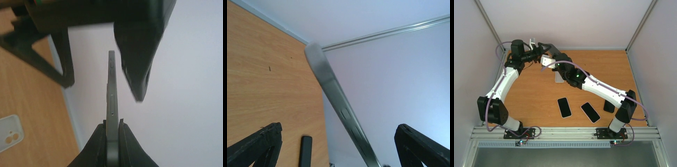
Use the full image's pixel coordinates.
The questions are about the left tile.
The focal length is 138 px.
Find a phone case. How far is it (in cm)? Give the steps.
Pixel: (10, 134)
Opposite edges: (12, 115), (12, 146)
Size in the image = 146 - 115 = 31 px
Physical size ≈ 8.0 cm
Distance = focal length · physical size / size in the image = 138 · 8.0 / 31 = 35.6 cm
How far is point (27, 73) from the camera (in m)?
0.443
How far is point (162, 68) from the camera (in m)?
0.444
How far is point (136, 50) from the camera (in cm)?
6.6
